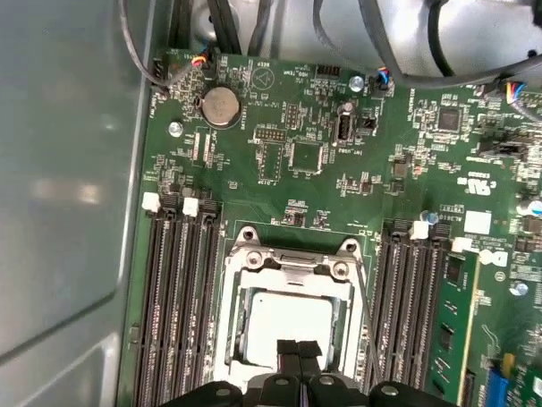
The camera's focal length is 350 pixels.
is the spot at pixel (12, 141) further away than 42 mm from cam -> Yes
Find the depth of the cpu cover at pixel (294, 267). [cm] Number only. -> 18.6
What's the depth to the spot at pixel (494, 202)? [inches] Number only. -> 7.4
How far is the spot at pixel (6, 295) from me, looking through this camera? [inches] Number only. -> 4.3
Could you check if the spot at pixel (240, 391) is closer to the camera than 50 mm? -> No
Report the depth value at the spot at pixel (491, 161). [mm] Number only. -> 189
